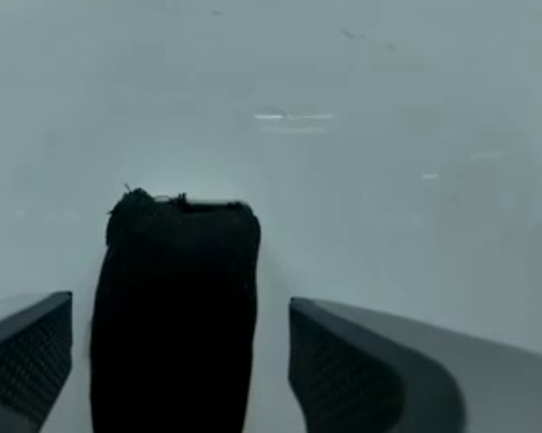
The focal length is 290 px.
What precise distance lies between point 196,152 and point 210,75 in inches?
1.74

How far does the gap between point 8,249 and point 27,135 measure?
0.224ft

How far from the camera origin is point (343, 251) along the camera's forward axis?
143 millimetres

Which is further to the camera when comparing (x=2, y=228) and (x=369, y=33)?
(x=369, y=33)

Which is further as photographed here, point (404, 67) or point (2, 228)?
point (404, 67)

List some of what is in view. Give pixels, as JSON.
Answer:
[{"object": "eraser", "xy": [177, 333]}]

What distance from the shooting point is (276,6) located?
0.144 m

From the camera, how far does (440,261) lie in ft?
0.493

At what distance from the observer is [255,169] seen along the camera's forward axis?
0.138 m

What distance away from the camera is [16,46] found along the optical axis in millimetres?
120

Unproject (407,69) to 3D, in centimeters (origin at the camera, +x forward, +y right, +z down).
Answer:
(15.2, 8.3, -8.0)

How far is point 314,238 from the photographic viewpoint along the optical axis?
14.1 centimetres

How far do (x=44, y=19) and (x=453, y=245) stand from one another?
28.8cm

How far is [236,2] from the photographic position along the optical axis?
14.1cm

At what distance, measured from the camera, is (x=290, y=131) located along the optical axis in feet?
0.463

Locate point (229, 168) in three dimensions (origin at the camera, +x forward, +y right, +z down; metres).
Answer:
(0.137, -0.020, -0.023)
